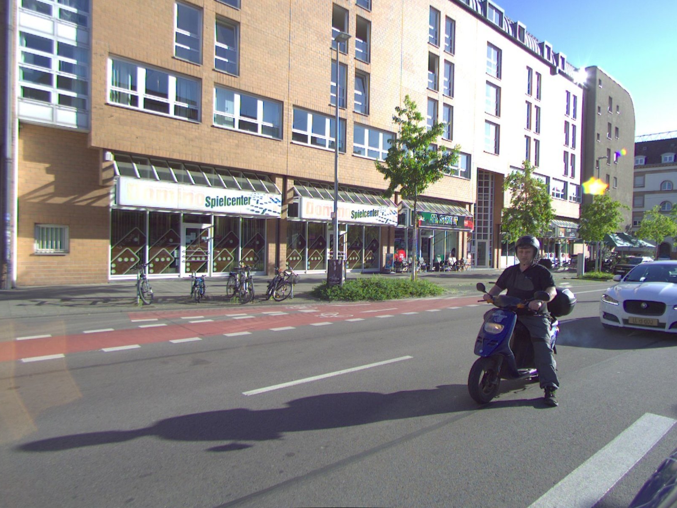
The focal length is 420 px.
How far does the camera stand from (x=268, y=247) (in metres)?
20.0

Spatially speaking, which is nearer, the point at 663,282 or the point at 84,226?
the point at 663,282

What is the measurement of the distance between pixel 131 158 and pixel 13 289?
5847mm

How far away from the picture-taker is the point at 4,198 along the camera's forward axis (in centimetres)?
1317

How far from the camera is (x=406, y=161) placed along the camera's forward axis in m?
15.0

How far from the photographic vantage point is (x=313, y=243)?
72.0ft

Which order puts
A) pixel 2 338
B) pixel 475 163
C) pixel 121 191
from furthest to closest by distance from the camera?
pixel 475 163 > pixel 121 191 > pixel 2 338

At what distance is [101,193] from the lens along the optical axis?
15.5 meters

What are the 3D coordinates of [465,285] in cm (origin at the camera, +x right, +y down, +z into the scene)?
(599, 141, 1979)

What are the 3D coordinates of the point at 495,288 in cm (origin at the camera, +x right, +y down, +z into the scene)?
(187, 39, 498)

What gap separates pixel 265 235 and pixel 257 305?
846 centimetres

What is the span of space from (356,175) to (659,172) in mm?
67266

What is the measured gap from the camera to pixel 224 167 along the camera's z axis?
18.6 meters

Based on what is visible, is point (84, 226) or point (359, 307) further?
point (84, 226)

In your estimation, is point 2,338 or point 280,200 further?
point 280,200

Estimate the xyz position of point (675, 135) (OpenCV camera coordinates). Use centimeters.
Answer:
(5649, -1916, 6968)

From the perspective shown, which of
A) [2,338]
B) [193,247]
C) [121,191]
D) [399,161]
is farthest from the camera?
[193,247]

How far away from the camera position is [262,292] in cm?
1434

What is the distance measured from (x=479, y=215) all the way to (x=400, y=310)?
2574 centimetres

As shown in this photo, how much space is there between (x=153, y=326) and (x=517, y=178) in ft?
68.3

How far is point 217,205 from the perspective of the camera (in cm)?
1708

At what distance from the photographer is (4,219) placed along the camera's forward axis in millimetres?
13194

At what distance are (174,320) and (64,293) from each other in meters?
5.79
